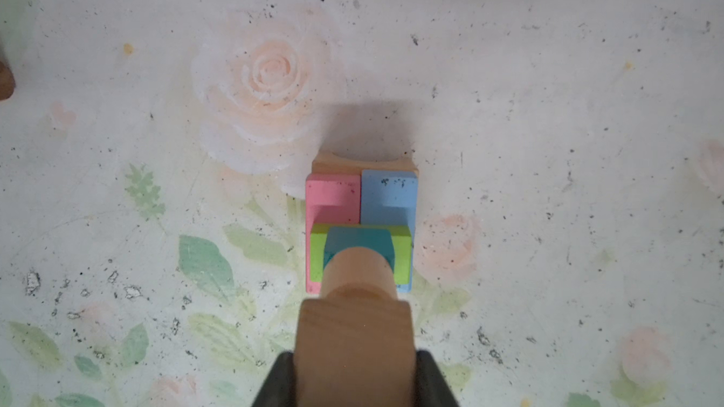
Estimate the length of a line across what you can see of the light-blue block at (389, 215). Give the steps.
Physical size: about 2.8 cm
Edge pixels: (360, 214), (414, 217)
Apparent size = sqrt((414 - 360)^2 + (217 - 214)^2) = 54 px
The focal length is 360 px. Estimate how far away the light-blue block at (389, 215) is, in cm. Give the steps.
Depth = focal length * physical size / apparent size = 360 * 2.8 / 54 = 18.7 cm
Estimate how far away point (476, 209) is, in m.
0.234
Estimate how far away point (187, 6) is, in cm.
21.3
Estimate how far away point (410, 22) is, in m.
0.212
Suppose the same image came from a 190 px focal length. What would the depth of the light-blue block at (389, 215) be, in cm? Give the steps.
Depth = focal length * physical size / apparent size = 190 * 2.8 / 54 = 9.9 cm
